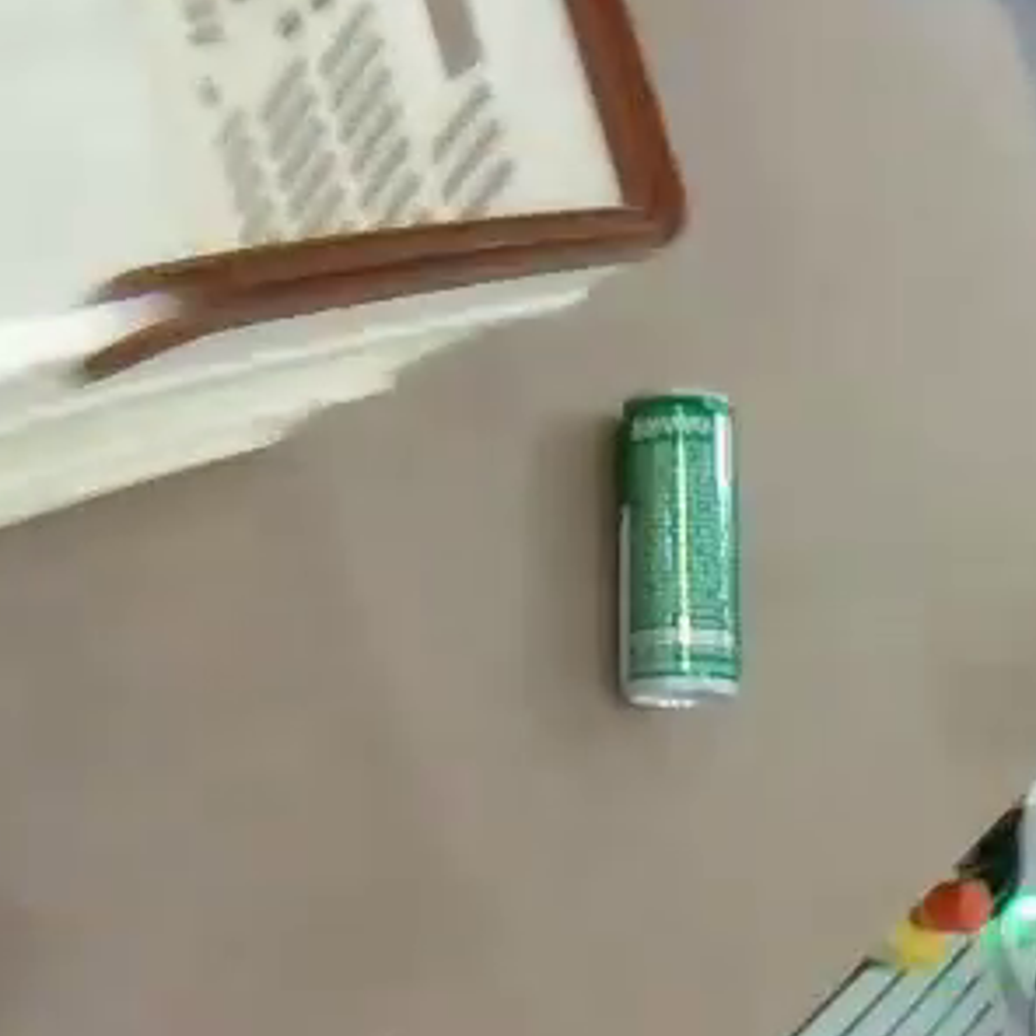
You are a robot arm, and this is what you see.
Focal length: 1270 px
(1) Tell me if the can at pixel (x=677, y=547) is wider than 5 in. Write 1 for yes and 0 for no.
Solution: 0
